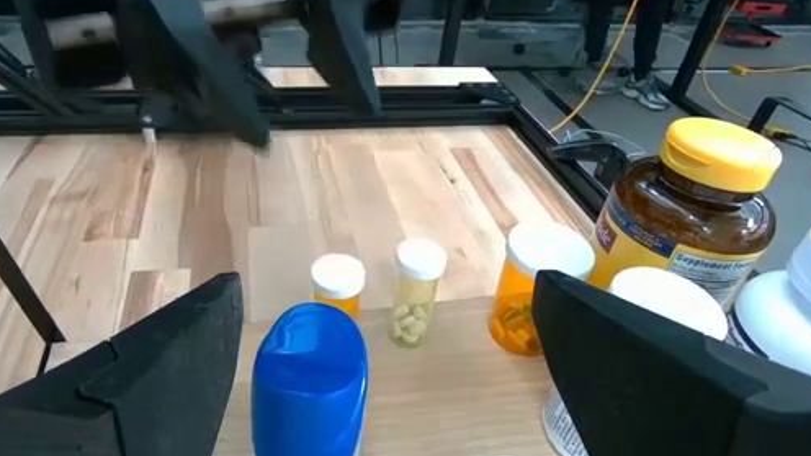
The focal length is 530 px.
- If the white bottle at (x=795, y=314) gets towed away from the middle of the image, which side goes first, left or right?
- right
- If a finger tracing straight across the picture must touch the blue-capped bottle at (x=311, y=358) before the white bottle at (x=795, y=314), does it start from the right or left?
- left
